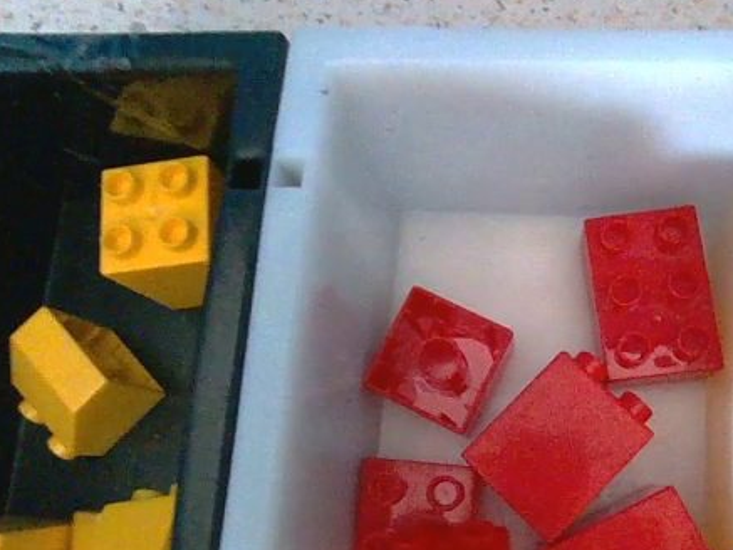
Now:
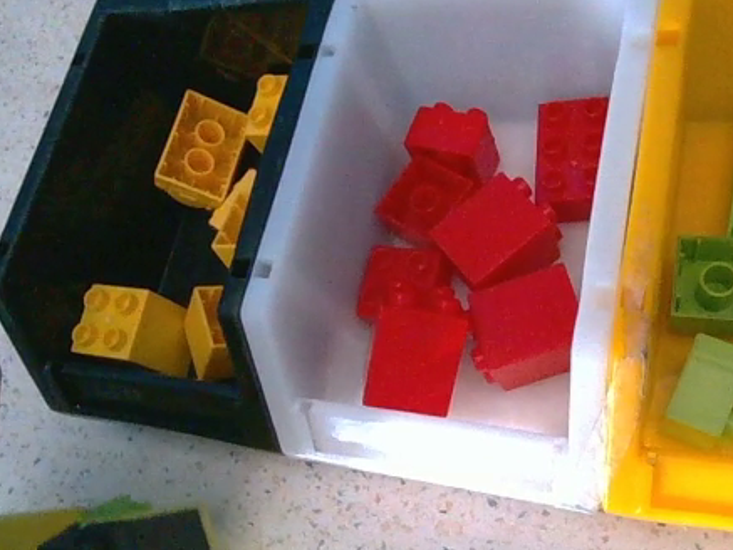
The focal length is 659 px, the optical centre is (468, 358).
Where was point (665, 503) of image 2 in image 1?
out of view
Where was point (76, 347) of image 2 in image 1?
out of view
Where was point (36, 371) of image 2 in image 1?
out of view
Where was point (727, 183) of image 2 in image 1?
out of view
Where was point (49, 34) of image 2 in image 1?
out of view
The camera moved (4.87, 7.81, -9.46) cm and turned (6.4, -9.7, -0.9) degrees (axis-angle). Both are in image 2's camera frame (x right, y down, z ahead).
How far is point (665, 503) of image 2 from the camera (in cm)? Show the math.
Same point in image 1: out of view, so can't triangulate
Depth ≈ 20.1 cm
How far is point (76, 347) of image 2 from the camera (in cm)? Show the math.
Same point in image 1: out of view, so can't triangulate
Depth ≈ 28.0 cm
